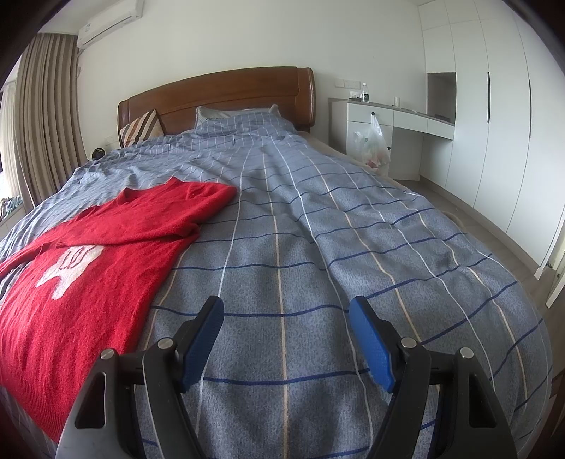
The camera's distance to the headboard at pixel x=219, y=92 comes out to 138.9 centimeters.
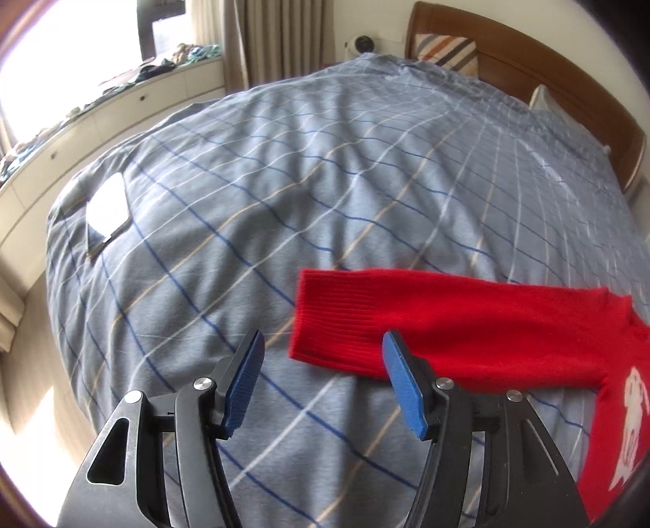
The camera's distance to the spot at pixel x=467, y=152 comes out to 32.2 centimeters.
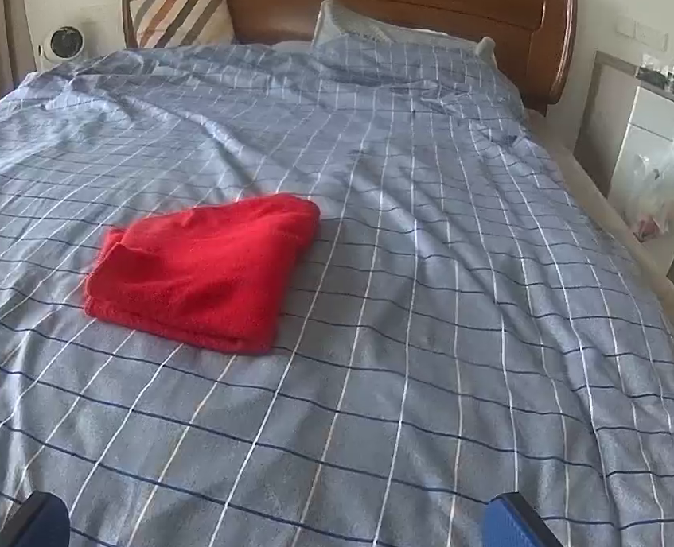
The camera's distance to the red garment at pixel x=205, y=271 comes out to 43.5 centimeters.
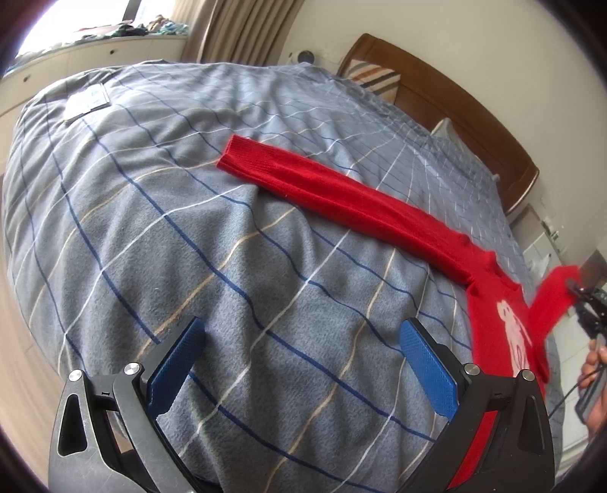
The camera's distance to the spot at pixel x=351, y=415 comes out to 10.5 centimeters.
